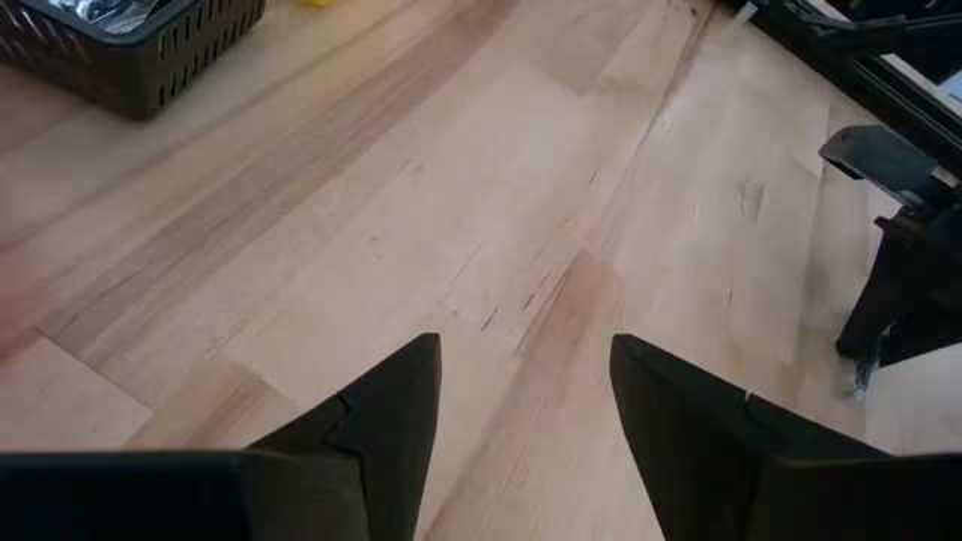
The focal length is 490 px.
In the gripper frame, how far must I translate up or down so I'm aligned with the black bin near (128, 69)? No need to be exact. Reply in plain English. Should be 6 cm up.
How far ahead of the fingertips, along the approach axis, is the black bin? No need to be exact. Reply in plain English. Around 7 cm forward.
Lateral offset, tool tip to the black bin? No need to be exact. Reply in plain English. 13 cm to the left.
